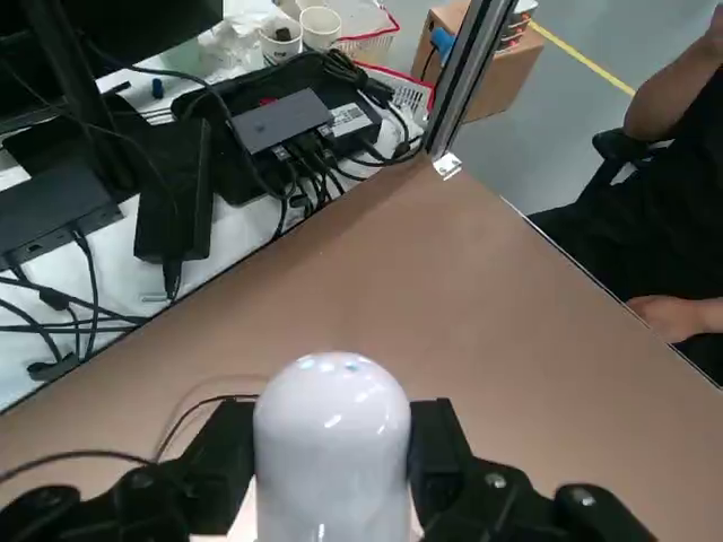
Q1. Using depth, how far is the spot at (55,278) from the spot at (475,159)?
A1. 166.0 centimetres

Q2. Calculate the distance from the spot at (652,506) to the spot at (26,132).
A2. 94.7 centimetres

Q3. Given the spot at (475,159) and the spot at (27,278), return the one farther from the camera.
A3. the spot at (475,159)

Q4. What distance is the spot at (652,506) from the camera at?
A4. 50.3 centimetres

Q5. Please determine whether the spot at (155,213) is closer to the camera than the spot at (26,132). True or false?
A5. true

Q6. The spot at (55,278) — depth?
A6. 52.2 centimetres

Q7. Camera distance of the spot at (702,414)?
A7. 57.2 centimetres

Q8. If you stretched a string from the spot at (155,213) straight to the spot at (27,278), how long would it be?
A8. 16.7 centimetres

